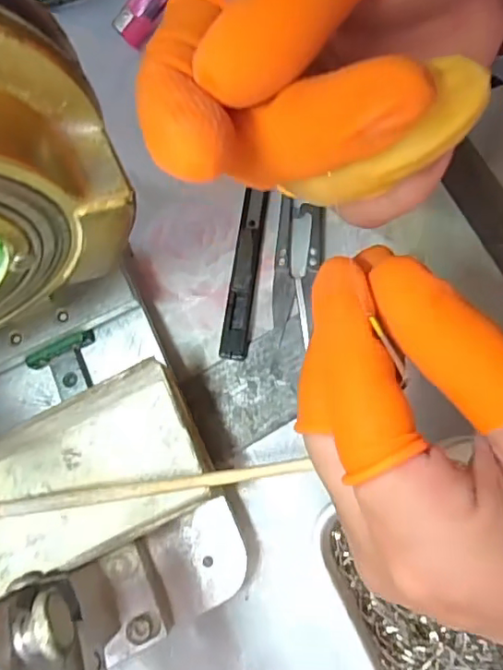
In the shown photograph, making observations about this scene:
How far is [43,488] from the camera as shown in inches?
8.98

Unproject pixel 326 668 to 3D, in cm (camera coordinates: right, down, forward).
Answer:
(2.8, 12.4, 23.6)

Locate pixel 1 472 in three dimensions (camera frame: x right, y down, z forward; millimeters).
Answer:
(-99, 51, 230)

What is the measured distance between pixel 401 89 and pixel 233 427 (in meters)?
0.18

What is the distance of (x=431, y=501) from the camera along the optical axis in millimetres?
114

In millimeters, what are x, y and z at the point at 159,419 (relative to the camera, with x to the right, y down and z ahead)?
(-38, 31, 233)

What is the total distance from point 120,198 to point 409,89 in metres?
0.07

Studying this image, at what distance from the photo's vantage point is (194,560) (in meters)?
0.23

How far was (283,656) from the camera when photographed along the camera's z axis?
238 mm

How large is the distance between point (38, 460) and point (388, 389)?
0.533 feet

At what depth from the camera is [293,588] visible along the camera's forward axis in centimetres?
24.1

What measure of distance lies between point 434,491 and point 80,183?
9.9 cm

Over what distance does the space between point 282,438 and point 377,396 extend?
0.14m

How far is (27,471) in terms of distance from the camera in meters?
0.23

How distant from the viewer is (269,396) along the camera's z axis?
25.1 cm

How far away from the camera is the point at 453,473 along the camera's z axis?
0.12 m

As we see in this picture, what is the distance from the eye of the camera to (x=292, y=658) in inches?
9.35
